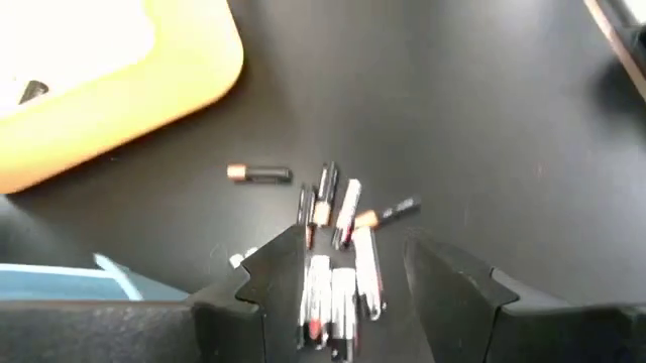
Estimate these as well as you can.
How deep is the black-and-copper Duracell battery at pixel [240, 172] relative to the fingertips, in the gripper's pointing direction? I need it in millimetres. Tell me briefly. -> I'd say 121 millimeters.
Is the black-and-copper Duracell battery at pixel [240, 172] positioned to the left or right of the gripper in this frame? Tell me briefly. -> For the black-and-copper Duracell battery at pixel [240, 172], it's left.
